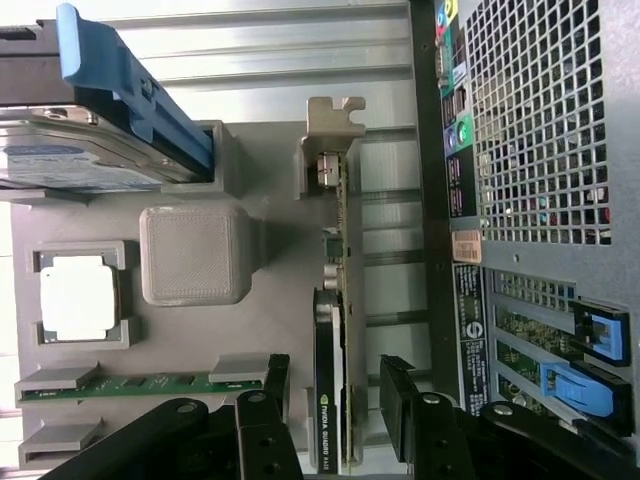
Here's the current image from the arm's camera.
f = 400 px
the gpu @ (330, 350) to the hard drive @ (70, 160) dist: 129 mm.
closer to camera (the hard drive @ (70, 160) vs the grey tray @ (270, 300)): The hard drive.
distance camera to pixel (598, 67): 114 mm.
